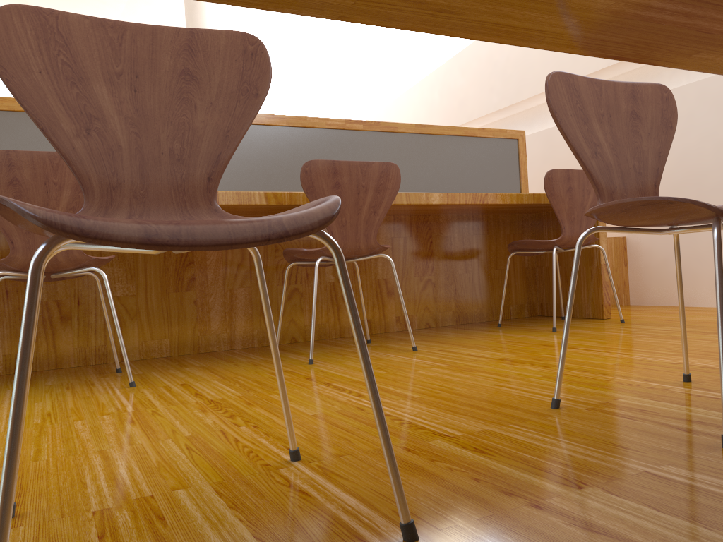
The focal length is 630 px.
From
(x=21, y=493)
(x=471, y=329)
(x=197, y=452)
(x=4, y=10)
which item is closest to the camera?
(x=4, y=10)

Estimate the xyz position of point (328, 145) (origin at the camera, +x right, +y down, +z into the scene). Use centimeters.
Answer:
(-15, -58, 292)

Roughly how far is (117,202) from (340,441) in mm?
557

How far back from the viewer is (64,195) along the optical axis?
1769 millimetres

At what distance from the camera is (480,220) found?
128 inches

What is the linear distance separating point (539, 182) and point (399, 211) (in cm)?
199

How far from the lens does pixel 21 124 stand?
92.5 inches

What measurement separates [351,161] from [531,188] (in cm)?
266

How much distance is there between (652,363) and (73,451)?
145cm

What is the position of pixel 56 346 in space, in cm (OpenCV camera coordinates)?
(-114, 28, 234)

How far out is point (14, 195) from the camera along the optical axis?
171 cm

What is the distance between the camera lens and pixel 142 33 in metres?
0.93

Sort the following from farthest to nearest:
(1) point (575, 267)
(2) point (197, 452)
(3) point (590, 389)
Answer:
(3) point (590, 389)
(1) point (575, 267)
(2) point (197, 452)

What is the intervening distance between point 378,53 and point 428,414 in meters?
5.95

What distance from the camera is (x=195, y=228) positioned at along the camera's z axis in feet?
2.03

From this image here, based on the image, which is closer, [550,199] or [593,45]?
[593,45]

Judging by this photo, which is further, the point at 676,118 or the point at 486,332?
the point at 486,332

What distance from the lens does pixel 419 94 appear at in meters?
5.74

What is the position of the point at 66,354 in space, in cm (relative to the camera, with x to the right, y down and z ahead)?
(-111, 31, 236)

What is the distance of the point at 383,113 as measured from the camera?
6.35 m

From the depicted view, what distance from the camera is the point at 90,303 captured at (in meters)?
2.40

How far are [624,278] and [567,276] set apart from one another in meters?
0.78

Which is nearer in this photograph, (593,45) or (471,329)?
(593,45)
